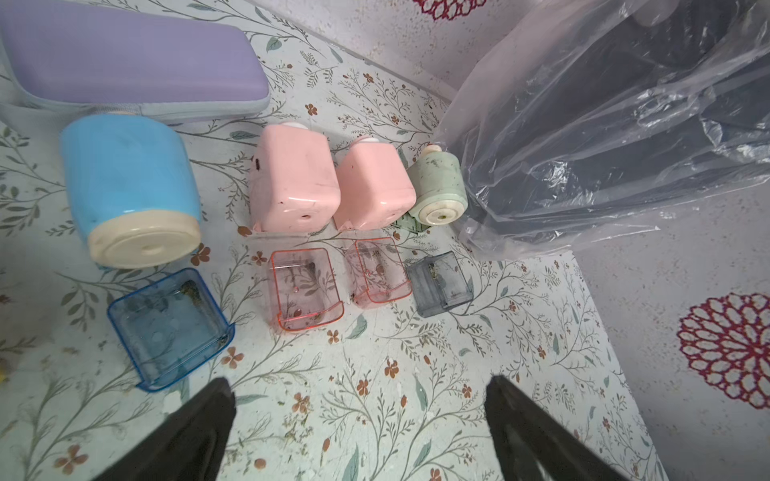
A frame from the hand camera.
I need the approach-axis distance from the fingertips to the purple case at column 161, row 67.
A: 12cm B: 17cm

B

to reach the purple case do the jaws go right?
A: Yes B: No

B

What is the up/down distance the TCP must travel in the tool frame to align with the purple case?
A: 10cm up B: 10cm down

A

